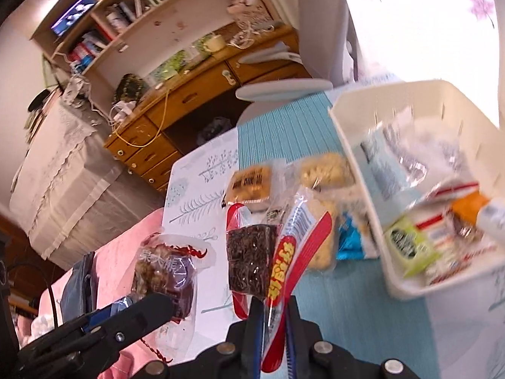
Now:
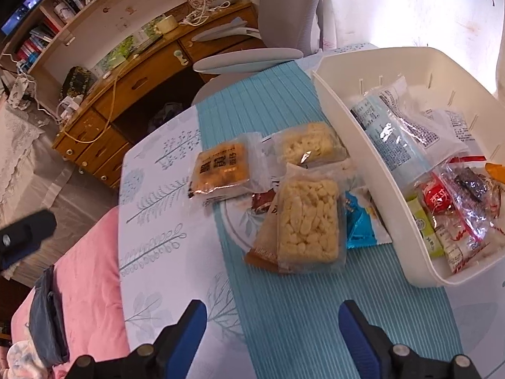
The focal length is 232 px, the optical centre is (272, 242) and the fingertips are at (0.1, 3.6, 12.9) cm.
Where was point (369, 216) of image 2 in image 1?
[360, 235]
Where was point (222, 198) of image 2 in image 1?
[249, 210]
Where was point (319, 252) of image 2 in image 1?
[313, 260]
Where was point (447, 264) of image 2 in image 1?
[423, 279]
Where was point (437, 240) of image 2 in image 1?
[419, 259]
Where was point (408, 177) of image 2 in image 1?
[400, 205]
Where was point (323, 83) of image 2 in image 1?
[335, 120]
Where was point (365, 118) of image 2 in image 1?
[370, 151]
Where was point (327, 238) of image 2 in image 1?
[321, 250]
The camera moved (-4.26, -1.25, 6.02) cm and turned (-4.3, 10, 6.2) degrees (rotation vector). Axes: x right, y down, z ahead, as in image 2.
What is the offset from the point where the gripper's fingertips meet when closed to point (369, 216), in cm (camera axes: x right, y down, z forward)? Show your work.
Same point in image 1: (360, 235)
Lens distortion: small
Without the rotation = (360, 235) rotated by (4.3, -10, -6.2) degrees = (314, 211)
Parallax in x = 314 − 369 = -55 px
Pixels from centre = 314 − 272 = 42 px
Depth = (focal length × move right − pixels from centre × move ahead) / parallax = (232 × (-4.26) − 42 × 6.02) / (-55) = (-988.32 − 252.84) / (-55) = -1241.16 / (-55) = 22.6 cm
Right of the camera ≈ 10.1 cm
Down from the camera ≈ -2.6 cm
From the fingertips = (right, down, depth) − fingertips = (10.1, -2.6, 22.6) − (0.1, 3.6, 12.9) = (10.0, -6.2, 9.7) cm
Between the fingers? no
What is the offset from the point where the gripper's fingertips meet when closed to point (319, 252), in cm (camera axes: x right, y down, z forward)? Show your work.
Same point in image 1: (313, 260)
Lens distortion: small
Without the rotation = (313, 260) rotated by (4.3, -10, -6.2) degrees = (273, 240)
Parallax in x = 273 − 319 = -46 px
Pixels from centre = 273 − 272 = 1 px
Depth = (focal length × move right − pixels from centre × move ahead) / parallax = (232 × (-4.26) − 1 × 6.02) / (-46) = (-988.32 − 6.02) / (-46) = -994.34 / (-46) = 21.6 cm
Right of the camera = (x − centre x) × depth / focal length = (319 − 272) × 21.6 / 232 = 4.4 cm
Down from the camera = (y − centre y) × depth / focal length = (252 − 242) × 21.6 / 232 = 0.9 cm
From the fingertips = (right, down, depth) − fingertips = (4.4, 0.9, 21.6) − (0.1, 3.6, 12.9) = (4.3, -2.7, 8.7) cm
Between the fingers? no
